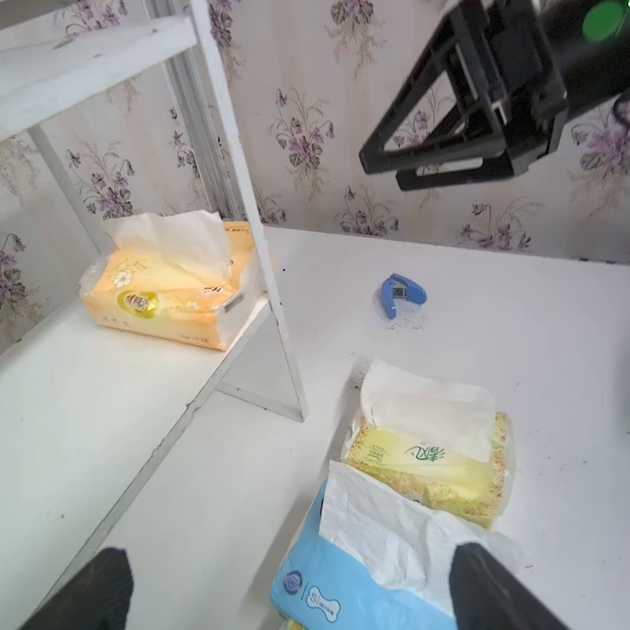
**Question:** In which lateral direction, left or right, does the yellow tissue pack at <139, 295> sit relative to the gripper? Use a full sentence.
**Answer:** With the gripper as reference, the yellow tissue pack at <139, 295> sits to the left.

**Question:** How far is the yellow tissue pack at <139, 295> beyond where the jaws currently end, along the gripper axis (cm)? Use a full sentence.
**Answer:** The remaining forward travel before the fingers are even with the yellow tissue pack at <139, 295> is 20.3 centimetres.

